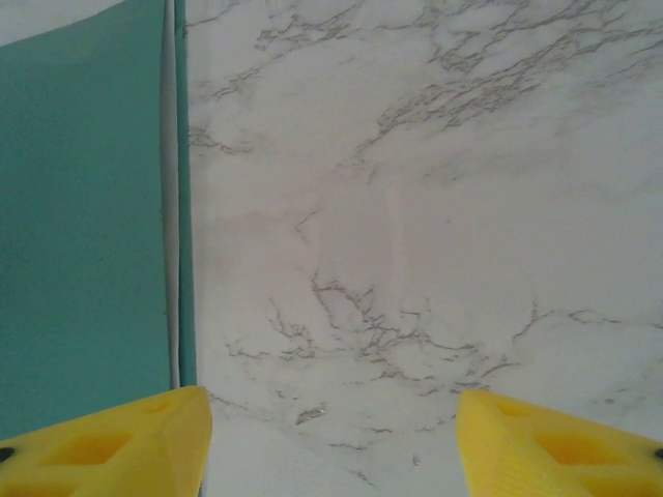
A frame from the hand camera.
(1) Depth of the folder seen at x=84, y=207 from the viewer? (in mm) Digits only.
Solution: 250
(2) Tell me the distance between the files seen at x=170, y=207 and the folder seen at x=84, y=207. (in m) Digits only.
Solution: 0.069
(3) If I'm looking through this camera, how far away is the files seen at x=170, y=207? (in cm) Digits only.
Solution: 22.4
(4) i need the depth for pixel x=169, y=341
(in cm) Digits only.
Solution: 21.3
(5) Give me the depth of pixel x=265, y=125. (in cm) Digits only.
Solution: 20.8
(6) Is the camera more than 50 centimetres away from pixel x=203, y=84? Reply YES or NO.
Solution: NO.
